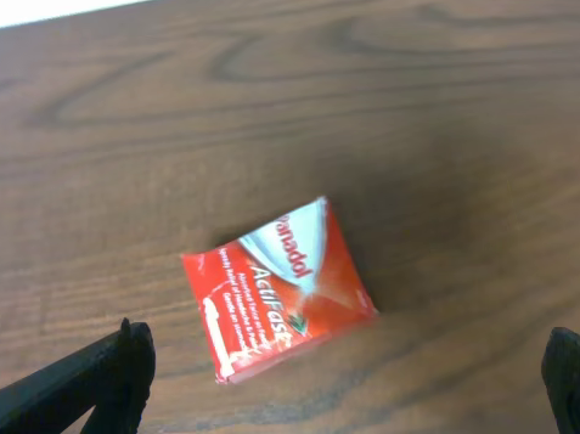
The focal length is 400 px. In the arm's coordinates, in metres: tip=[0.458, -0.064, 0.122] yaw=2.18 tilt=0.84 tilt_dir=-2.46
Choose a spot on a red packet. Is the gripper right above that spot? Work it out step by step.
Red packet: at (277, 289)
Where the gripper would land: (367, 373)
Error right in the image: about -0.043 m
Error up in the image: about 0.038 m
Image right, in the arm's axes = (cos(yaw), sin(yaw)) = (cos(2.18), sin(2.18)) = (-0.572, 0.820)
Image up, in the arm's axes = (-sin(yaw), cos(yaw)) = (-0.820, -0.572)
Move = error right * image right + error up * image up = -0.043 * (-0.572, 0.820) + 0.038 * (-0.820, -0.572) = (-0.007, -0.057) m
Target = tip + move = (0.458, -0.064) + (-0.007, -0.057) = (0.451, -0.121) m
Length of the move = sqrt((-0.007)^2 + (-0.057)^2) = 0.057 m
Lined up (within 0.02 m)? 0.057 >= 0.02, so no
